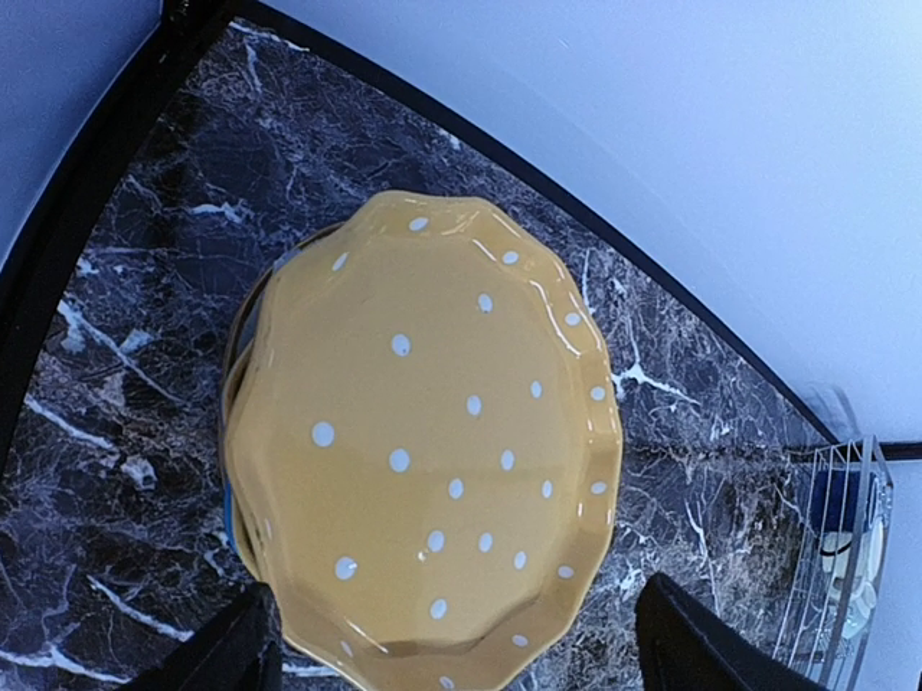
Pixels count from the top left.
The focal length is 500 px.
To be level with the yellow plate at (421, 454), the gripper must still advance eight centimetres.
